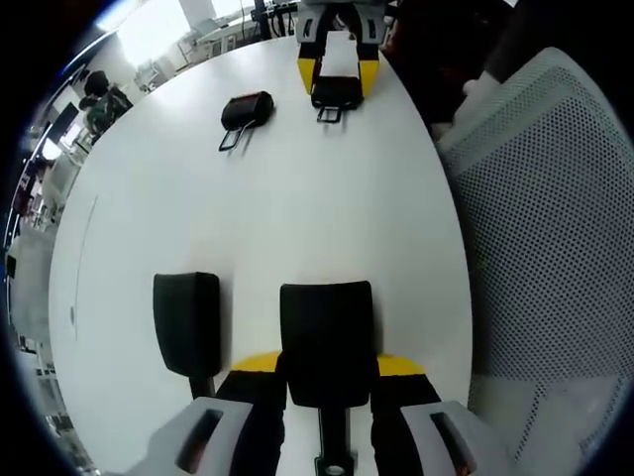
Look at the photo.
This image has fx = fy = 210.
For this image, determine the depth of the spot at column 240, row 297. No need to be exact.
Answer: Roughly 140 millimetres.
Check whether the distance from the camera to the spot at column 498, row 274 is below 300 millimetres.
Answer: Yes.
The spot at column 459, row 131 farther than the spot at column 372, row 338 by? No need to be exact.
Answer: Roughly 45 millimetres.
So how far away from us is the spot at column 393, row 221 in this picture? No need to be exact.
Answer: Roughly 146 millimetres.
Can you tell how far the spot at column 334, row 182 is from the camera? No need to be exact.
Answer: Roughly 158 millimetres.
